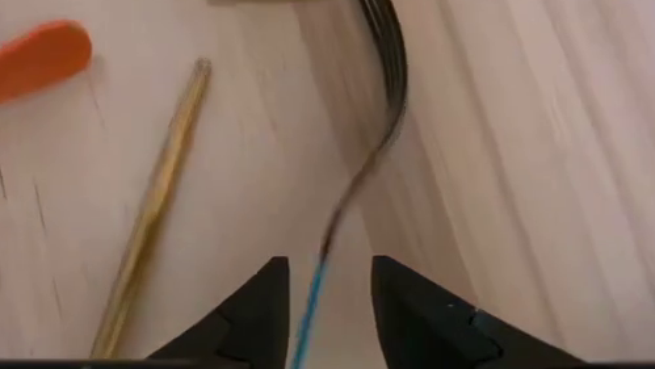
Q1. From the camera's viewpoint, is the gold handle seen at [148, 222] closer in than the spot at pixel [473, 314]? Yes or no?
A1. No

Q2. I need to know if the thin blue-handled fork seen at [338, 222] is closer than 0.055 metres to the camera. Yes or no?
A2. No

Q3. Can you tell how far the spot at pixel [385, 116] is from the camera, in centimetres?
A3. 14.2 centimetres

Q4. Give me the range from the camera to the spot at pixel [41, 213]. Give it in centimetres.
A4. 12.1 centimetres

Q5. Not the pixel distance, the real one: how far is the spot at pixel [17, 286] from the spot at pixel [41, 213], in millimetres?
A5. 23 millimetres

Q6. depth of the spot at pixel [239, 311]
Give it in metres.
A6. 0.071 metres

